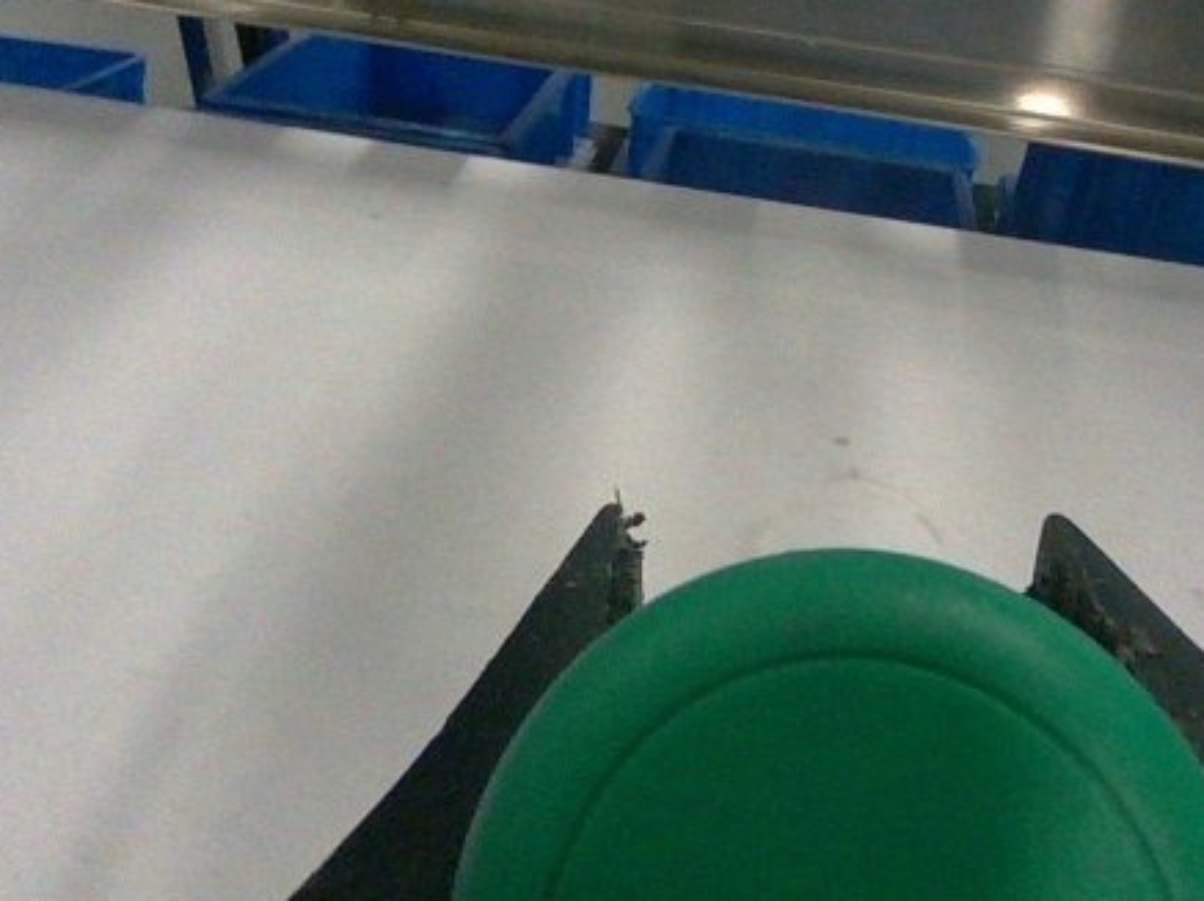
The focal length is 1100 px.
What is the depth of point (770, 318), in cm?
51.8
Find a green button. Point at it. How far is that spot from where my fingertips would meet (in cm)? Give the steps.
Where the fingertips would meet: at (825, 543), depth ≈ 10.1 cm
Green button: at (860, 753), depth ≈ 6.1 cm
Forward = object depth − fingertip depth = 6.1 − 10.1 = -4.0 cm
Right of the fingertips ≈ -0.2 cm
Down from the fingertips ≈ 0.3 cm
Total distance = √(forward² + right² + down²) = √((-4.0)² + (-0.2)² + 0.3²) = 4.0 cm
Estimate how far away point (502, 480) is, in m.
0.42
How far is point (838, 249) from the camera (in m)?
0.57
